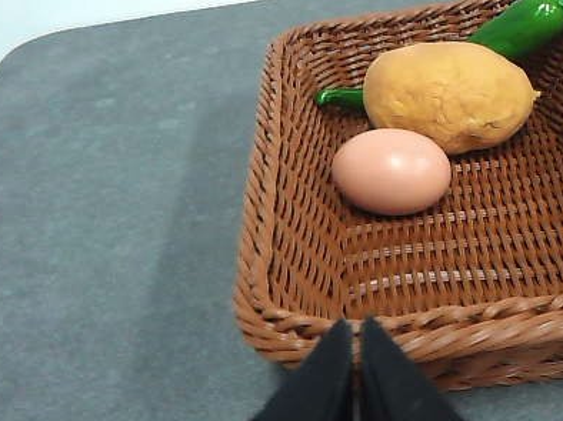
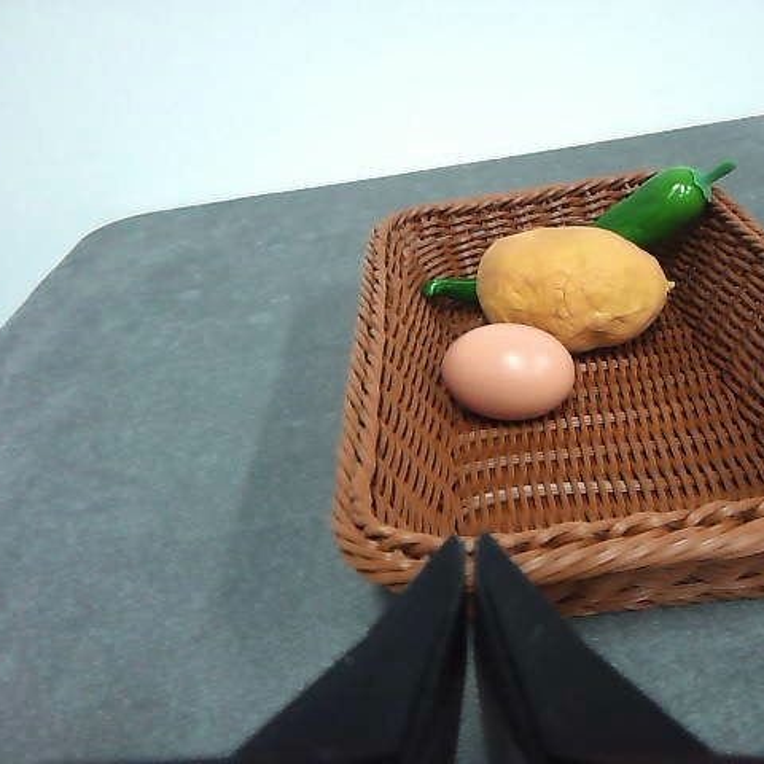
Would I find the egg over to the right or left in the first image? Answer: Right
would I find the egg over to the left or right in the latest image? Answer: Right
